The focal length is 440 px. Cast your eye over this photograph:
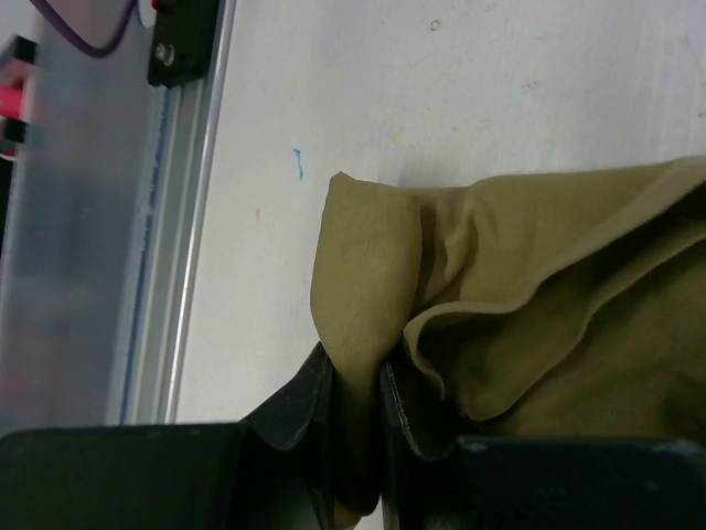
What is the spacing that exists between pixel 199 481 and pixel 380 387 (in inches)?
3.01

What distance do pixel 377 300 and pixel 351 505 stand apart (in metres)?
0.053

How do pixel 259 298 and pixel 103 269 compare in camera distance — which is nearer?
pixel 259 298

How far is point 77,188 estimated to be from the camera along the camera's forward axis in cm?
41.2

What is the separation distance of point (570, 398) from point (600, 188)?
0.170ft

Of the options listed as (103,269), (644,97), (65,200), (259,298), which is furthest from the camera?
(65,200)

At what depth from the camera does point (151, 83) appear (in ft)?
0.968

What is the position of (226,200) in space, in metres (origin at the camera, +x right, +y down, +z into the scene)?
(-0.074, -0.039, 0.237)

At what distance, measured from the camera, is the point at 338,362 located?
0.113 m

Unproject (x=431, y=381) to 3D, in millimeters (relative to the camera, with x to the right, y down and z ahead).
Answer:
(18, 28, 110)

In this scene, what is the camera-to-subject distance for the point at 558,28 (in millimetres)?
122

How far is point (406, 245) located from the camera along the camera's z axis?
118 mm

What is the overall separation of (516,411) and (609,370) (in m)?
0.025

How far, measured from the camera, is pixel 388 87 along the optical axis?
16.4 cm

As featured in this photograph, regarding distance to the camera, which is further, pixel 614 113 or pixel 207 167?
pixel 207 167

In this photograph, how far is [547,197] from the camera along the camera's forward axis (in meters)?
0.113

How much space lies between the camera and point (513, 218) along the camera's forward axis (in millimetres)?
117

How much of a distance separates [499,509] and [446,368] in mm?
84

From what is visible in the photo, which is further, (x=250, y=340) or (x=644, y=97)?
(x=250, y=340)

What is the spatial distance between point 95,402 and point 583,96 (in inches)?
14.89

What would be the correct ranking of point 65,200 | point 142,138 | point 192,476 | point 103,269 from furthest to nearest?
point 65,200 > point 103,269 > point 142,138 > point 192,476

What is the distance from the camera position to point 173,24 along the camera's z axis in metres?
0.275

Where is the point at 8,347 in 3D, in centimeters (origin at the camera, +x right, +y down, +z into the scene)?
(-47.3, 10.0, 57.3)
